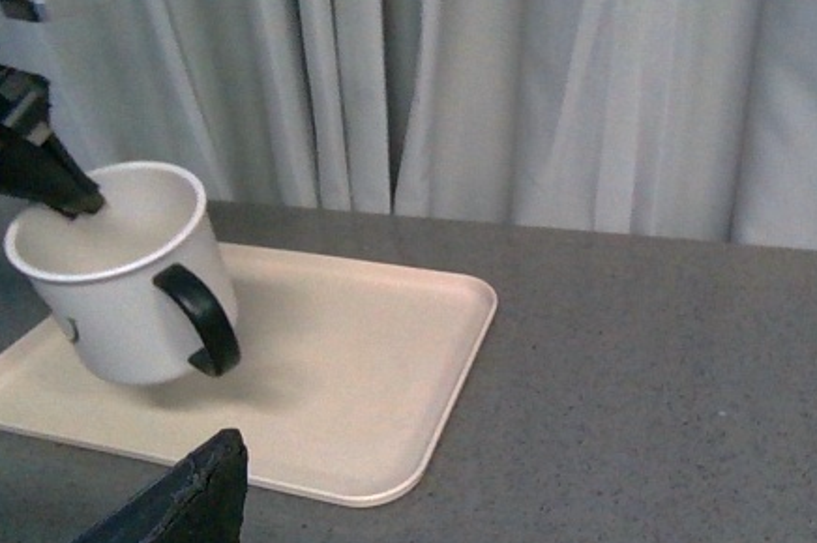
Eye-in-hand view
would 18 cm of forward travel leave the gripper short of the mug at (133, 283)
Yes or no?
Yes.

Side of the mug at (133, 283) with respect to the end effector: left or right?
Left, that's it.

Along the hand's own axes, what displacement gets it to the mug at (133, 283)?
Move 19.2 cm left, 11.7 cm down and 25.0 cm forward.

